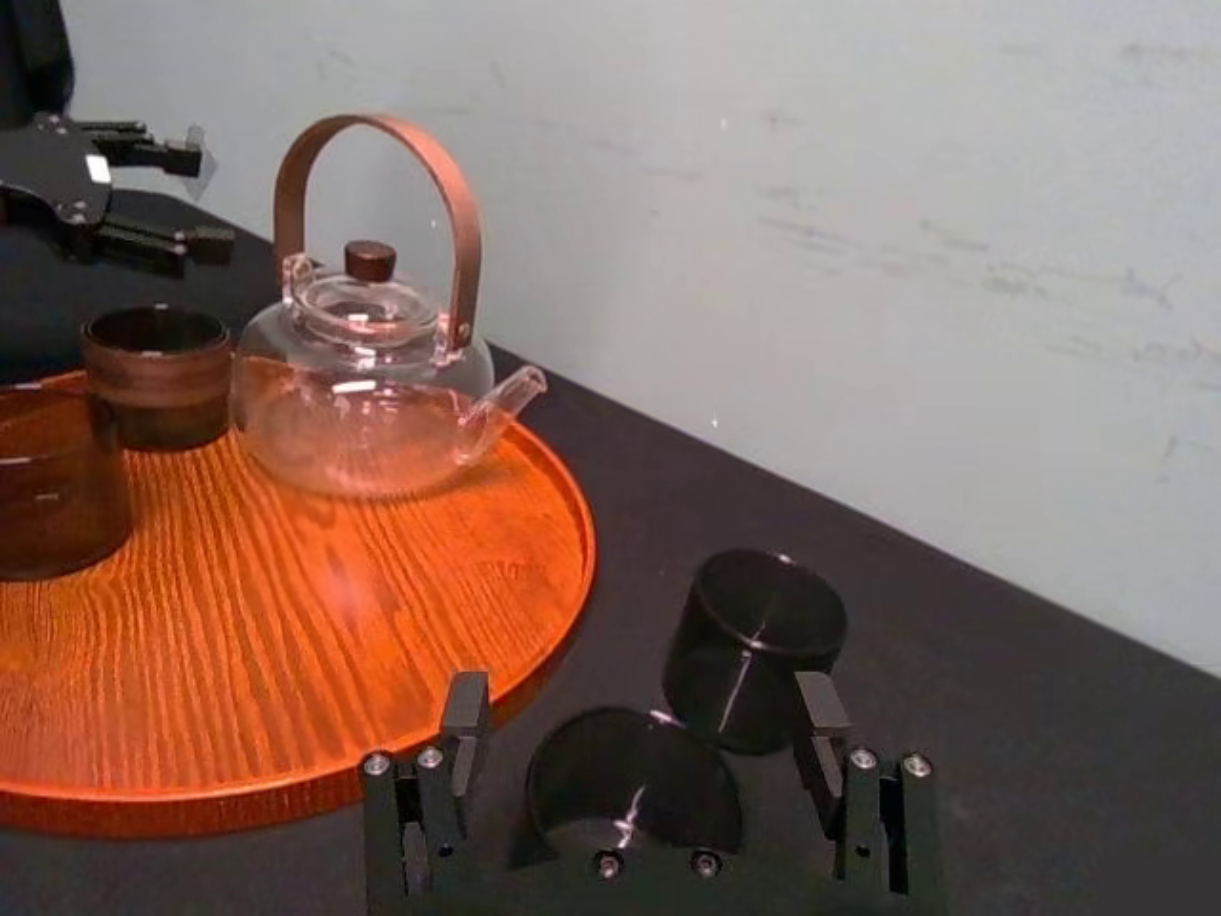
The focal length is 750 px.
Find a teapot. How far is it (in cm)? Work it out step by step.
Pixel: (367, 399)
Endpoints: (288, 150), (424, 490)
Apparent size = sqrt((424 - 288)^2 + (490 - 150)^2) = 366 px
True size ≈ 18.7 cm
Distance = focal length * true size / apparent size = 750 * 18.7 / 366 = 38.3 cm
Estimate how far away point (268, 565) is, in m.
0.345
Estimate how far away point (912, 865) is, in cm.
13.7
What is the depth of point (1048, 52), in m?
0.384
